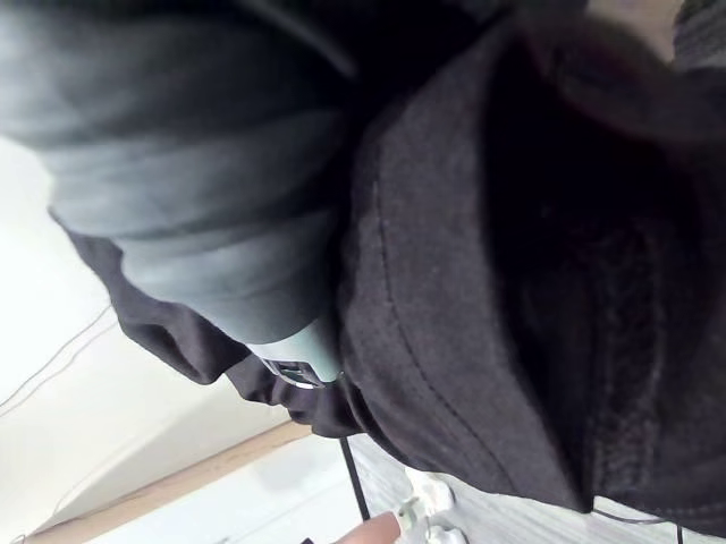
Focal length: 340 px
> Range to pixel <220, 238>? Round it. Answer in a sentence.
It's about 5 cm away.
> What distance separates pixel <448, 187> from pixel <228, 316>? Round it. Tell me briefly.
roughly 5 cm
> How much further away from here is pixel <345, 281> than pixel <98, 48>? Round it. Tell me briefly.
By about 3 cm.
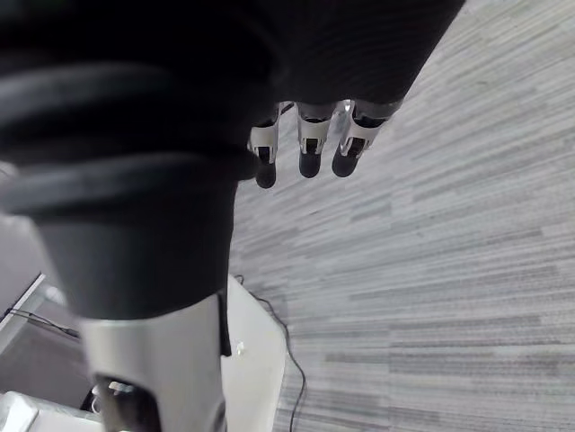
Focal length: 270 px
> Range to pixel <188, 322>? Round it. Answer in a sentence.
It's about 7 cm away.
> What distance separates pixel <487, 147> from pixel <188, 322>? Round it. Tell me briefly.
roughly 118 cm
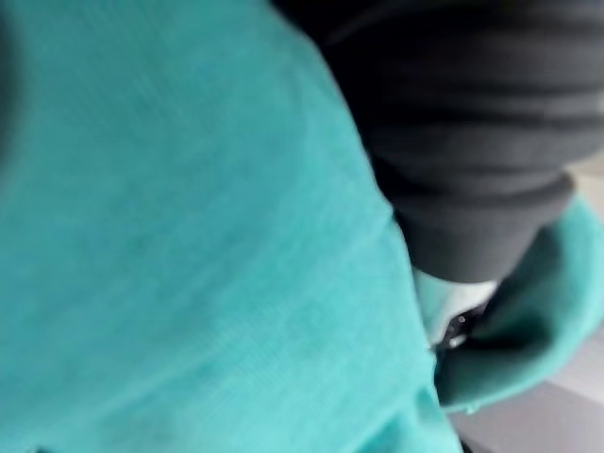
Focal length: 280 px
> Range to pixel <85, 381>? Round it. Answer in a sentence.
It's about 5 cm away.
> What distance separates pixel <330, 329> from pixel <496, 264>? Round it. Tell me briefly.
roughly 5 cm
